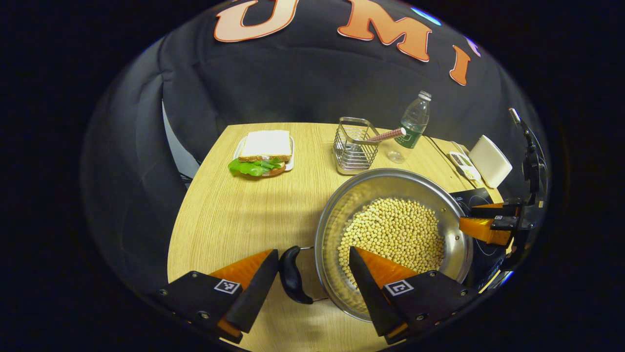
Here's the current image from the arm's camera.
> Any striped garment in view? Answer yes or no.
No.
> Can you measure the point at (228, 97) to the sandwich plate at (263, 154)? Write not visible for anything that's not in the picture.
40.9 centimetres.
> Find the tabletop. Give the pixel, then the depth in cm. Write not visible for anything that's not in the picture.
(234, 210), 22.4 centimetres
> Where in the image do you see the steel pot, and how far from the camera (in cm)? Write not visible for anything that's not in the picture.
(390, 239), 19.9 centimetres
